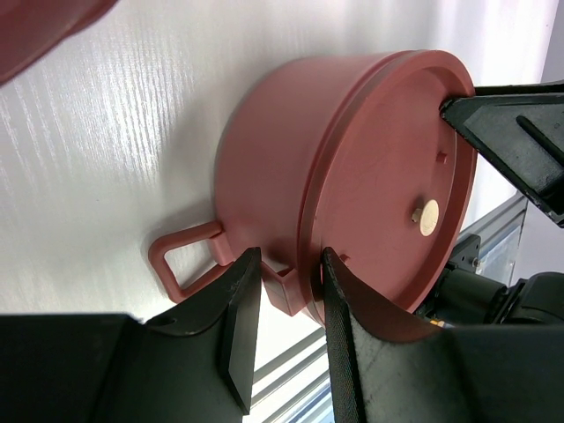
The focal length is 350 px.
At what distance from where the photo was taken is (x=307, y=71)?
15.6cm

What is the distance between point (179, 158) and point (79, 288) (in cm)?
7.0

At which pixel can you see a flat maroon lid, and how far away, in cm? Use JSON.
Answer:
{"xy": [388, 176], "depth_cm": 17.0}

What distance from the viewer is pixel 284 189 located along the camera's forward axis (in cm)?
13.1

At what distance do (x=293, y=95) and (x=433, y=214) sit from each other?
109 mm

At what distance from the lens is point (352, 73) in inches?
5.24

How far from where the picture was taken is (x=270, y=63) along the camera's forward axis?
0.577 ft

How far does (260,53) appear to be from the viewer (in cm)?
17.0

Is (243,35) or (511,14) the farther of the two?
(511,14)

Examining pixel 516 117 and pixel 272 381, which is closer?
pixel 516 117

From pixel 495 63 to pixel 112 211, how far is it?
0.390 m

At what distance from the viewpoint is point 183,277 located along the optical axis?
17.6 cm

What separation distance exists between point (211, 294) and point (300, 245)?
4.4cm

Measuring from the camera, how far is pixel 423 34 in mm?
256

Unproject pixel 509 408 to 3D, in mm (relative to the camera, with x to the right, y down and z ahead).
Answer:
(19, 16, 29)

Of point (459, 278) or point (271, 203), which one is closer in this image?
point (271, 203)

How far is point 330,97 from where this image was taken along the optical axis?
130mm

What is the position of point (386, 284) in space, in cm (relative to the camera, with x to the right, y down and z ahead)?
(5.9, 4.3, 20.3)
